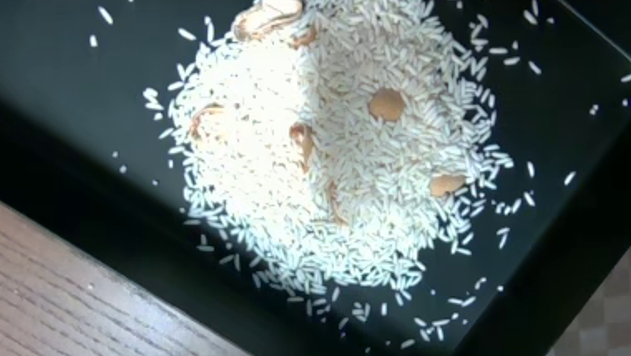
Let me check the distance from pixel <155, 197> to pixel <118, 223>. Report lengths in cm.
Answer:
1.7 cm
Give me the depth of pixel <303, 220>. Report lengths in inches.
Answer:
8.7 in
